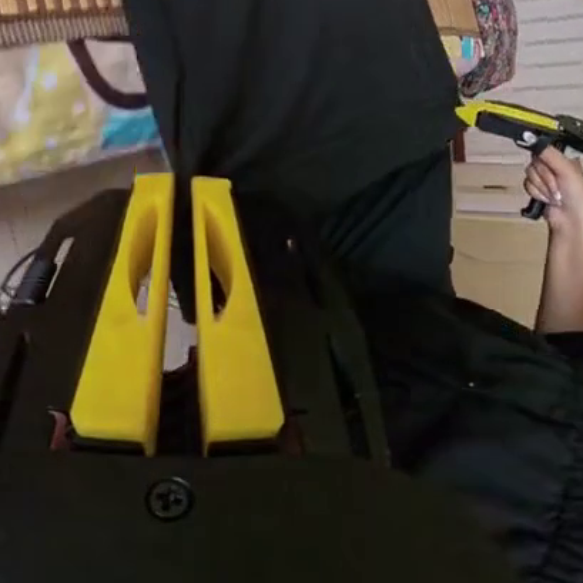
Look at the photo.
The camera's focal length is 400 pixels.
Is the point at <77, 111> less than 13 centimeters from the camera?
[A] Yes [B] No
[B]
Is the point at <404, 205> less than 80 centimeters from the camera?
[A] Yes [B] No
[A]
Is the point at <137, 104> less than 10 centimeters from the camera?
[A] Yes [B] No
[B]
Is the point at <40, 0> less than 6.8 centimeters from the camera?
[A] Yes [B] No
[B]
